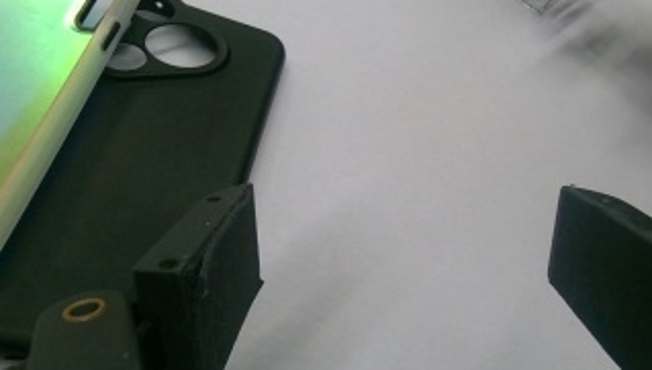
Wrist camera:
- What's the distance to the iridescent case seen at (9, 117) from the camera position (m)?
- 0.166 metres.
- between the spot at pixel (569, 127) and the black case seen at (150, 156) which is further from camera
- The spot at pixel (569, 127).
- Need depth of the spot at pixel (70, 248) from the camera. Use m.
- 0.134 metres.
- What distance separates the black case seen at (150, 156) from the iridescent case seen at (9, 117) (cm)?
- 5.3 centimetres.
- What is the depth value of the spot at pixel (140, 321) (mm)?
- 68 millimetres.
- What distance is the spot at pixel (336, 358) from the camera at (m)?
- 0.145 metres.
